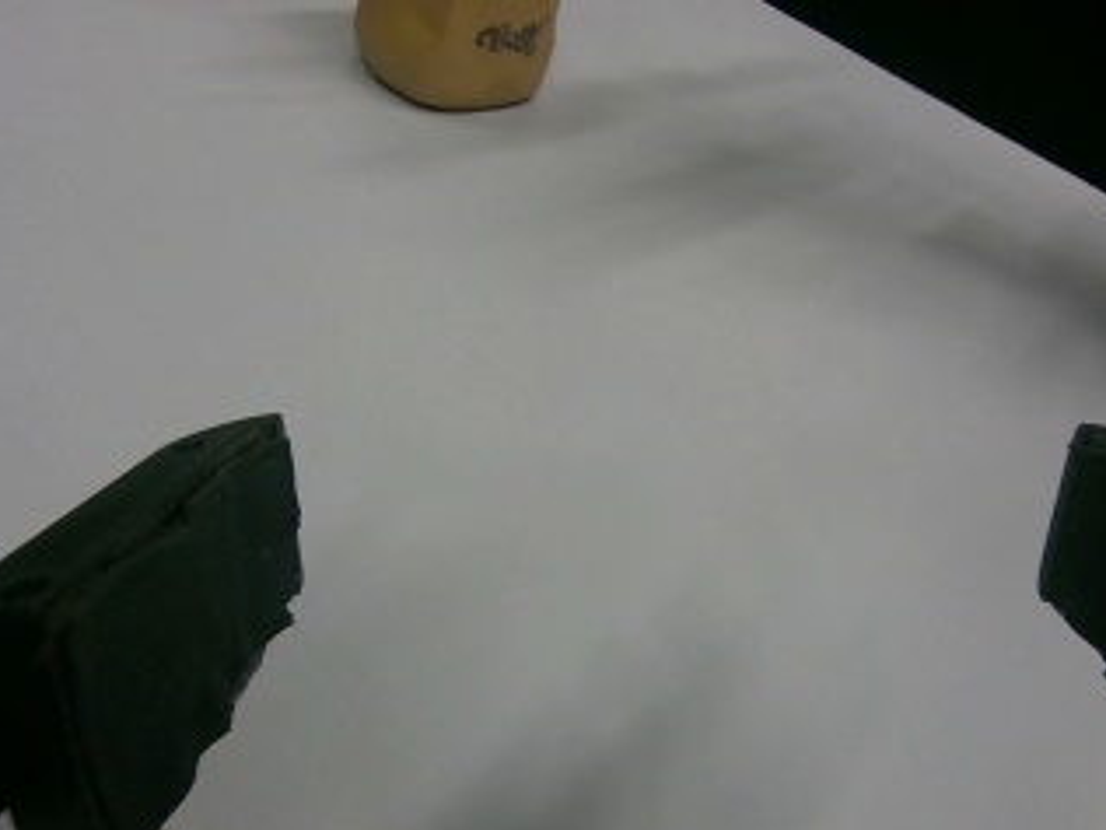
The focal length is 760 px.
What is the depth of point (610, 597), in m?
0.18
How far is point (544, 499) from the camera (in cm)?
19.5
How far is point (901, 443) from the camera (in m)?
0.25
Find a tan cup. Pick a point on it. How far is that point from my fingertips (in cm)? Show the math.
Where the fingertips would meet: pixel (663, 471), depth ≈ 11.4 cm
Tan cup: pixel (456, 54), depth ≈ 30.0 cm
Ahead = object depth - fingertip depth = 30.0 - 11.4 = 18.6 cm
Right of the fingertips ≈ -6.6 cm
Down from the fingertips ≈ -15.3 cm
Straight-line distance = √(ahead² + right² + down²) = √(18.6² + (-6.6)² + (-15.3)²) = 25.0 cm
